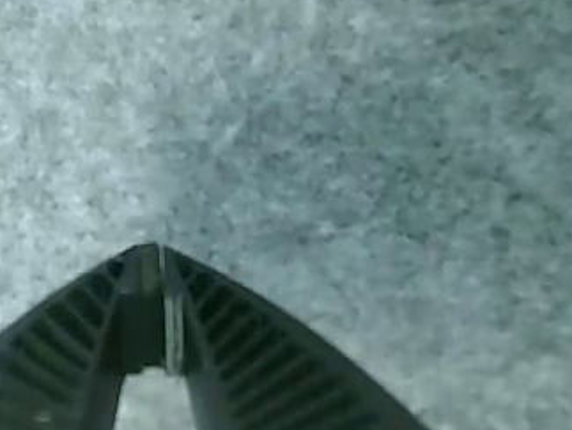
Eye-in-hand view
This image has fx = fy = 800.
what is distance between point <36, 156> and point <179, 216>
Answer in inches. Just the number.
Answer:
1.0
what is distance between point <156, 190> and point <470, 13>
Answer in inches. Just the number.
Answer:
2.1
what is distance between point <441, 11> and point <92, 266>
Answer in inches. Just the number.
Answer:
2.6
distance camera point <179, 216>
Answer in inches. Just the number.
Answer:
5.0
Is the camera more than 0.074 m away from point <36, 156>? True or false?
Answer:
True
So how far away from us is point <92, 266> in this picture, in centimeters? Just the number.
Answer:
12.9
